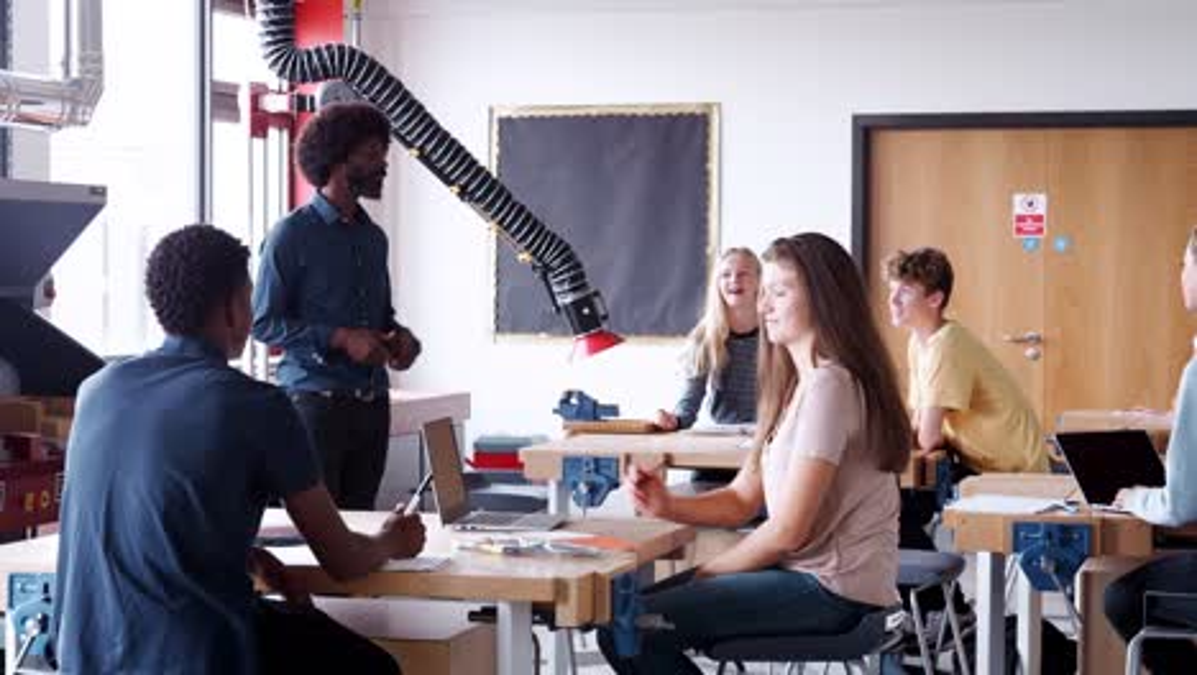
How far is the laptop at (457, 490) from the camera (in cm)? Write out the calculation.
Edges: (425, 422), (549, 530)
Actual span ≈ 30.5 cm
Span in pixels = √((549 - 425)² + (530 - 422)²) = 164 px
Focal length ≈ 1950 px
Depth = focal length · actual span / span in pixels = 1950 · 30.5 / 164 = 362.7 cm
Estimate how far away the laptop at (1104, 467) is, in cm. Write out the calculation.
Edges: (1067, 466), (1164, 466)
Actual span ≈ 20.6 cm
Span in pixels = 1164 - 1067 = 97 px
Depth = focal length · actual span / span in pixels = 1950 · 20.6 / 97 = 414.1 cm
